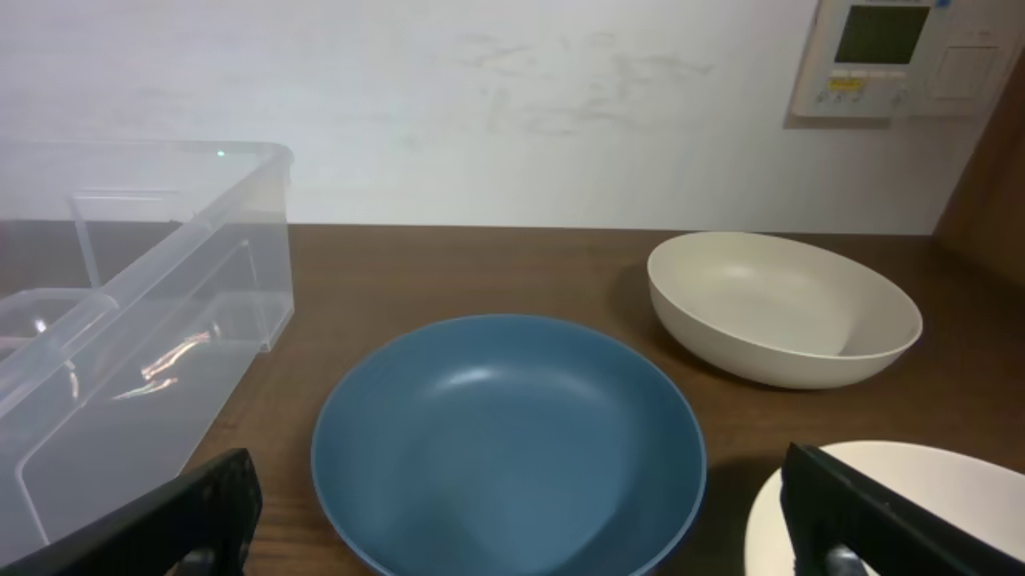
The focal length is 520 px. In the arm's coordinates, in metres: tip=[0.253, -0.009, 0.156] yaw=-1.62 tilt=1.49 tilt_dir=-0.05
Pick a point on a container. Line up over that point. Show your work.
Container: at (148, 269)
Going straight down, the gripper lands: below the image
Error right in the image: about -0.165 m
Error up in the image: about 0.142 m
Image right, in the arm's axes = (cos(yaw), sin(yaw)) = (cos(-1.62), sin(-1.62)) = (-0.049, -0.999)
Image up, in the arm's axes = (-sin(yaw), cos(yaw)) = (0.999, -0.049)
Move = error right * image right + error up * image up = -0.165 * (-0.049, -0.999) + 0.142 * (0.999, -0.049) = (0.150, 0.158) m
Target = tip + move = (0.253, -0.009) + (0.150, 0.158) = (0.403, 0.149) m
Distance to move = sqrt(0.150^2 + 0.158^2) = 0.218 m
Already lined up (within 0.02 m)? 0.218 >= 0.02, so no
